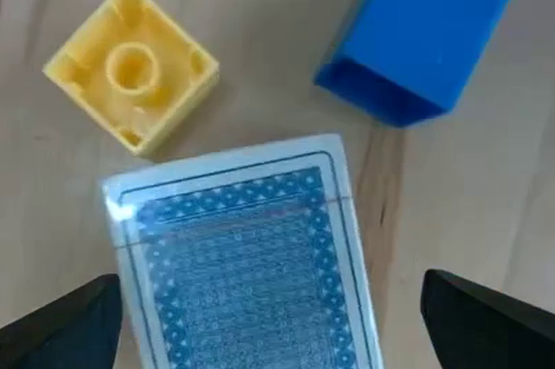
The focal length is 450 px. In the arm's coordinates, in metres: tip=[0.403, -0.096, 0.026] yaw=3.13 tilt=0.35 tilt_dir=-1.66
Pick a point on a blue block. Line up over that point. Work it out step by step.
Blue block: at (424, 44)
Where the gripper would land: (280, 292)
Error right in the picture ≈ 0.035 m
Error up in the picture ≈ 0.062 m
Picture right, in the arm's axes = (cos(yaw), sin(yaw)) = (cos(3.13), sin(3.13)) = (-1.000, 0.012)
Picture up, in the arm's axes = (-sin(yaw), cos(yaw)) = (-0.012, -1.000)
Move = error right × picture right + error up × picture up = 0.035 × (-1.000, 0.012) + 0.062 × (-0.012, -1.000) = (-0.036, -0.062) m
New position = tip + move = (0.403, -0.096) + (-0.036, -0.062) = (0.367, -0.158) m
Distance to move = √((-0.036)² + (-0.062)²) = 0.072 m
Lined up before the move (within 0.02 m)? 0.072 ≥ 0.02, so no
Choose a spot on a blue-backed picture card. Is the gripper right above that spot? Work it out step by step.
Blue-backed picture card: at (242, 300)
Where the gripper would land: (280, 292)
Error right in the picture ≈ -0.009 m
Error up in the picture ≈ -0.002 m
Picture right, in the arm's axes = (cos(yaw), sin(yaw)) = (cos(3.13), sin(3.13)) = (-1.000, 0.012)
Picture up, in the arm's axes = (-sin(yaw), cos(yaw)) = (-0.012, -1.000)
Move = error right × picture right + error up × picture up = -0.009 × (-1.000, 0.012) + (-0.002) × (-0.012, -1.000) = (0.009, 0.002) m
New position = tip + move = (0.403, -0.096) + (0.009, 0.002) = (0.412, -0.094) m
Distance to move = √(0.009² + 0.002²) = 0.009 m
Lined up (within 0.02 m)? 0.009 < 0.02, so yes
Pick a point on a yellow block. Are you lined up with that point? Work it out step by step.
Yellow block: at (132, 65)
Where the gripper would land: (280, 292)
Error right in the picture ≈ -0.038 m
Error up in the picture ≈ 0.058 m
Picture right, in the arm's axes = (cos(yaw), sin(yaw)) = (cos(3.13), sin(3.13)) = (-1.000, 0.012)
Picture up, in the arm's axes = (-sin(yaw), cos(yaw)) = (-0.012, -1.000)
Move = error right × picture right + error up × picture up = -0.038 × (-1.000, 0.012) + 0.058 × (-0.012, -1.000) = (0.037, -0.058) m
New position = tip + move = (0.403, -0.096) + (0.037, -0.058) = (0.440, -0.154) m
Distance to move = √(0.037² + (-0.058)²) = 0.069 m
Lined up (within 0.02 m)? 0.069 ≥ 0.02, so no
